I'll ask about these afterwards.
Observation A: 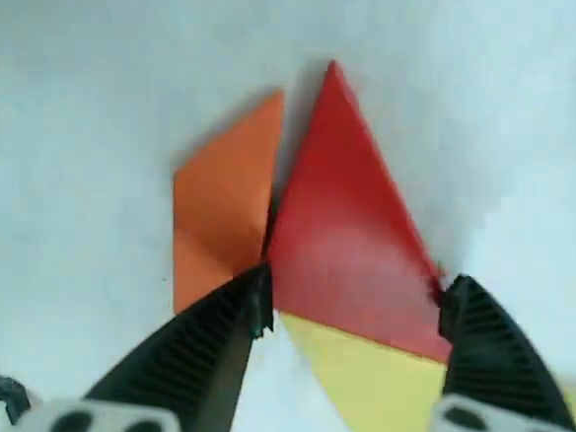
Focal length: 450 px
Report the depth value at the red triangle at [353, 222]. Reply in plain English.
Looks like 0.128m.
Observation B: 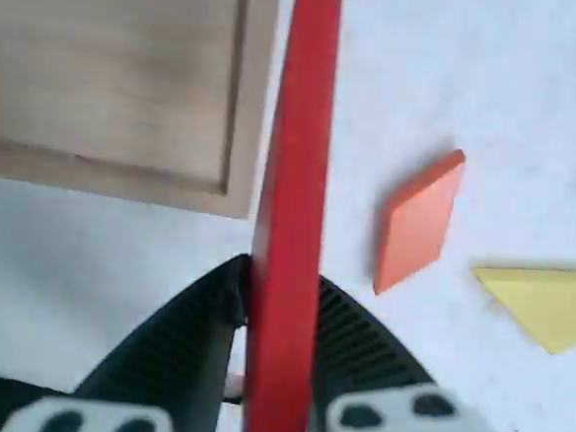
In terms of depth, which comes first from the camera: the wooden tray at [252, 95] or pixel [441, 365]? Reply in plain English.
The wooden tray at [252, 95] is the nearer one.
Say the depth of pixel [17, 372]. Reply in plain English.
Roughly 0.282m.
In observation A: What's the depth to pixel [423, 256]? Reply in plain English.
The depth is 0.132m.
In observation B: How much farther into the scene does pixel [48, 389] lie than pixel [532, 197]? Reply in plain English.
0.097m farther.
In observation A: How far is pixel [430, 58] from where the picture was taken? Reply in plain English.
Around 0.112m.
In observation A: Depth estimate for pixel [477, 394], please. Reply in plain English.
Maybe 0.084m.
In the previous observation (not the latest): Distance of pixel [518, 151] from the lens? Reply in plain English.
The depth is 0.123m.
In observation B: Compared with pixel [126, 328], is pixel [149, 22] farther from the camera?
No.
